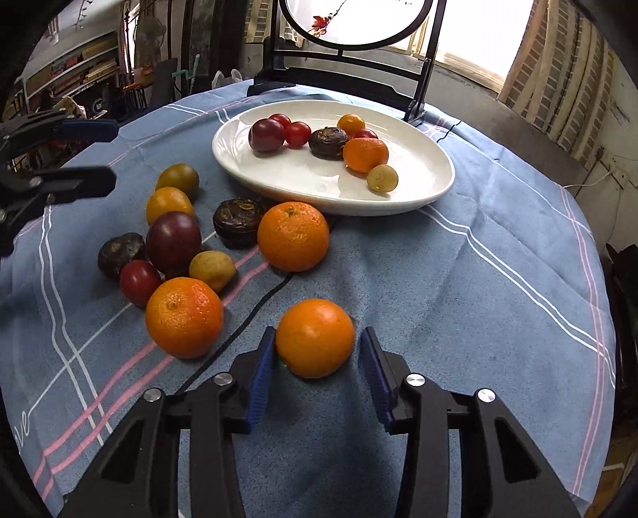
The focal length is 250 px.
**Question:** What depth would a depth sensor at the camera report for the white plate at (286, 175)?
**Answer:** Maybe 217 millimetres.

**Question:** the small orange fruit at (293, 232) how wide
**Answer:** Maybe 45 millimetres.

**Question:** Give me the depth of the small orange fruit at (293, 232).
**Answer:** Roughly 138 millimetres from the viewpoint.

**Question:** What's the depth of the smooth orange at (164, 200) in this frame?
**Answer:** The smooth orange at (164, 200) sits about 149 millimetres away.

